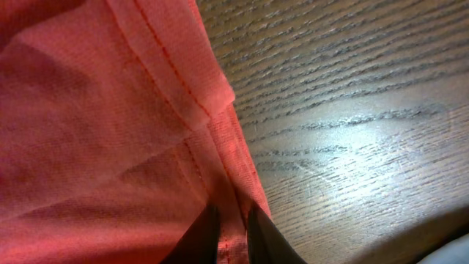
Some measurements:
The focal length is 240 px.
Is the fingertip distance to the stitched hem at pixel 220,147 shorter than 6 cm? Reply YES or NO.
YES
